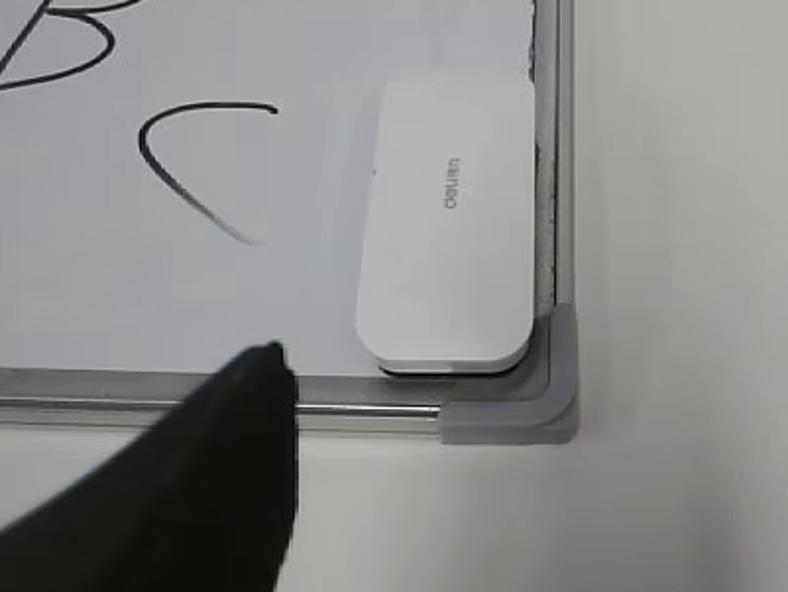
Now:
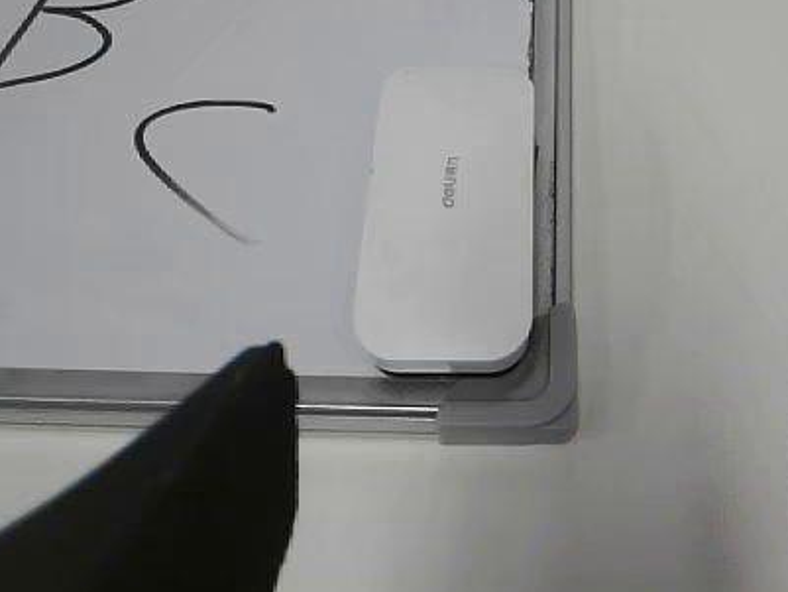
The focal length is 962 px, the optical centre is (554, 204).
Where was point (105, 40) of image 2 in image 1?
[108, 41]
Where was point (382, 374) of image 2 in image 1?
[383, 374]
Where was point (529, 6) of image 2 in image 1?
[530, 9]
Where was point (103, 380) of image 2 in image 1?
[106, 380]
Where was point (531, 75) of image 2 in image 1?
[532, 77]
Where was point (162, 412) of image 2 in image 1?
[163, 411]
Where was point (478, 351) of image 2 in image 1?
[479, 351]
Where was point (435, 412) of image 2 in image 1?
[436, 411]
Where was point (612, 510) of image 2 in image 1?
[612, 510]
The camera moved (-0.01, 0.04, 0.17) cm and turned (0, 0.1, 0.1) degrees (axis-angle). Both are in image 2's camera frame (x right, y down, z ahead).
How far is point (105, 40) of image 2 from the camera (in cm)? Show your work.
Match in image 1: (108, 41)
Lens distortion: small
With the camera's turn undone = (108, 41) rotated by (0, -0.1, -0.1) degrees = (106, 42)
Parallax in y = 42 - 40 = 2 px, too small to triangulate
Depth by eye ≈ 42.1 cm
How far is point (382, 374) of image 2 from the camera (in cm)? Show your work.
Match in image 1: (383, 374)
Lens distortion: small
With the camera's turn undone = (383, 374) rotated by (0, -0.1, -0.1) degrees = (382, 374)
Parallax in x = 382 - 382 = 0 px, too small to triangulate
Depth by eye ≈ 33.0 cm
